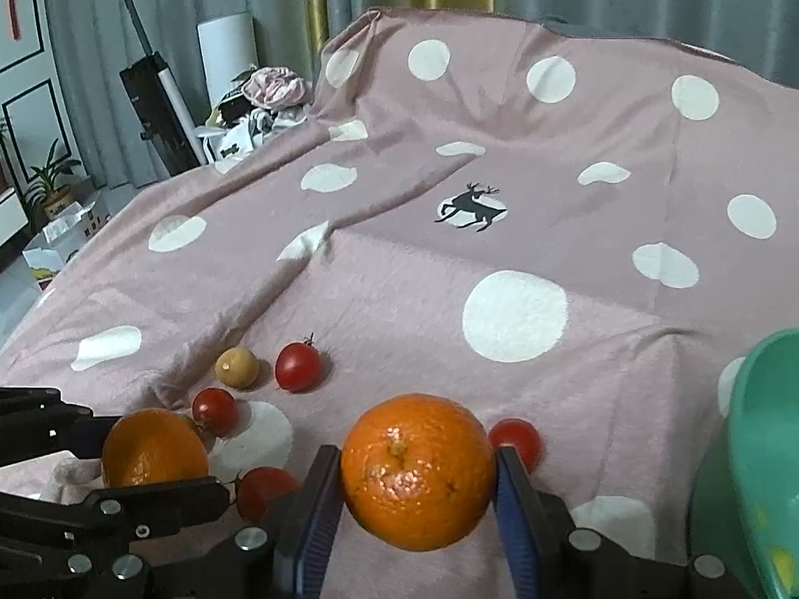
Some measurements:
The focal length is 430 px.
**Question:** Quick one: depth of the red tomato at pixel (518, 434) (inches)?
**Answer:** Its depth is about 8.2 in.

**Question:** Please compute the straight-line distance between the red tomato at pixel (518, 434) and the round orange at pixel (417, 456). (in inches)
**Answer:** About 4.8 in.

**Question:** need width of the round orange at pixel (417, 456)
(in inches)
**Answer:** About 1.5 in, judging by the image.

